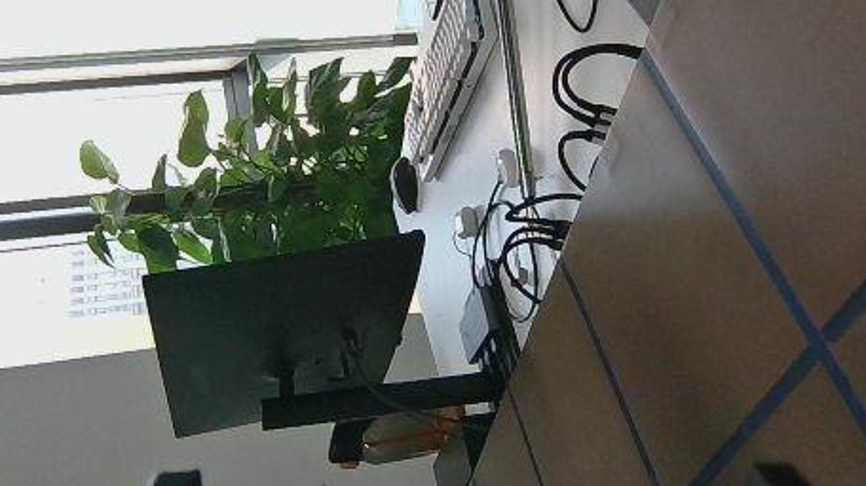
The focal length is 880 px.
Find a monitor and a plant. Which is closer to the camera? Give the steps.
Monitor: at (295, 323), depth ≈ 107.9 cm
Plant: at (295, 181), depth ≈ 307.7 cm
Comparison: 107.9 < 307.7
Closer to the camera: monitor
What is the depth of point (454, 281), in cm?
140.6
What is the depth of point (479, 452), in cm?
118.3
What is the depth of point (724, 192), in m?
0.537
